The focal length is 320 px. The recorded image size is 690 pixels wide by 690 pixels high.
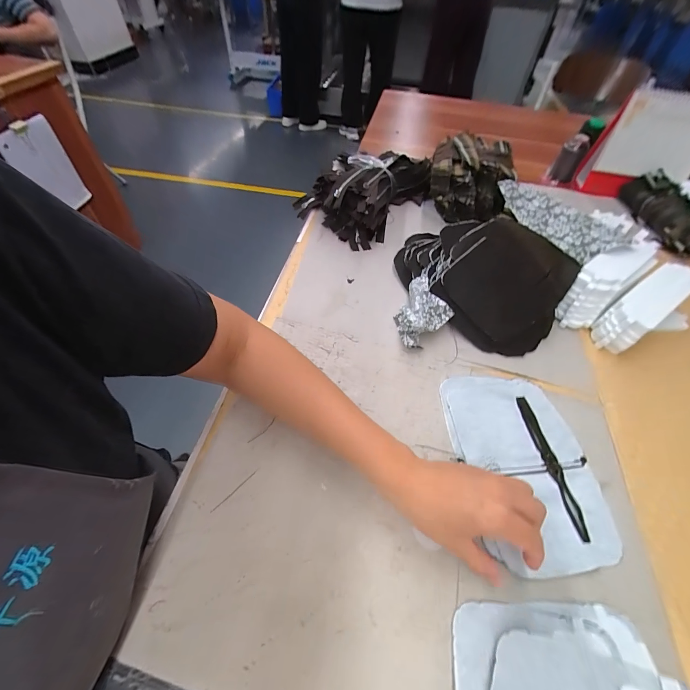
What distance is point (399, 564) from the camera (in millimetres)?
288

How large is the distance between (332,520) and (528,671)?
176 millimetres

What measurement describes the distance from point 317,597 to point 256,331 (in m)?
0.241

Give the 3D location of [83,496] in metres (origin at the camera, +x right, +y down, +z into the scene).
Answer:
(-0.147, 0.085, 0.179)

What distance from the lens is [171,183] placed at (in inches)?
85.55

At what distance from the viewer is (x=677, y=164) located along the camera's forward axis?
2.078ft

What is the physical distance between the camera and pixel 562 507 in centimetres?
32.6

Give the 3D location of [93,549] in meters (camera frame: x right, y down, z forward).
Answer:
(-0.147, 0.119, 0.187)

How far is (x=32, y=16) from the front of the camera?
127.6 cm

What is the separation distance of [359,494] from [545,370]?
301mm

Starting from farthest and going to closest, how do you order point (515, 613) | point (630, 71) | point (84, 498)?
point (630, 71) → point (515, 613) → point (84, 498)

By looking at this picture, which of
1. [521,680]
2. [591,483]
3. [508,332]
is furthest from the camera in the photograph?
[508,332]

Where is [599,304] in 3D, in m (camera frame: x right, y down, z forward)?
(0.361, -0.057, 0.451)

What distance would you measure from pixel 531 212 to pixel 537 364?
10.82 inches

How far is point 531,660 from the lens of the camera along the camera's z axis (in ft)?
0.764

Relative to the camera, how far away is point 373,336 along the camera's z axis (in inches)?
17.48

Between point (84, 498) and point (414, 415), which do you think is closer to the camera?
point (84, 498)

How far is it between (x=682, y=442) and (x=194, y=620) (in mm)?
553

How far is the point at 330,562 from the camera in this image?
0.286 metres

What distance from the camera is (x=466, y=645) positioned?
0.257 meters

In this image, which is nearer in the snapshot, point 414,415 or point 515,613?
point 515,613

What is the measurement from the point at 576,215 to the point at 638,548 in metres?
0.457
